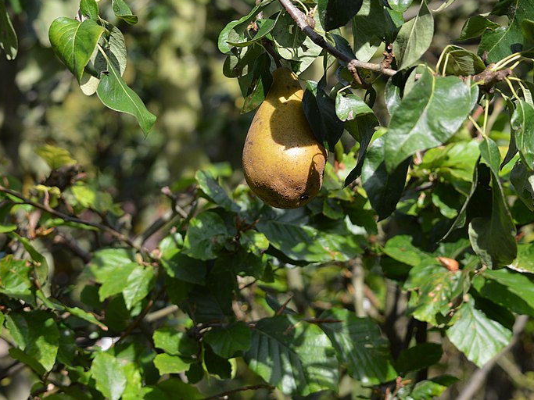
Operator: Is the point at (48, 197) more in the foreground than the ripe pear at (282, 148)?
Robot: no
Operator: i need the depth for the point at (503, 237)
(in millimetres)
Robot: Roughly 642 millimetres.
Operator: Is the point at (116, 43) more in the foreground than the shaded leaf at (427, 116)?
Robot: no
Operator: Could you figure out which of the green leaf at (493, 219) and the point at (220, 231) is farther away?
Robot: The point at (220, 231), by depth.
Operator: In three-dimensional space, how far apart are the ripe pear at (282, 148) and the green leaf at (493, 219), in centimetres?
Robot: The distance is about 15.8 centimetres.
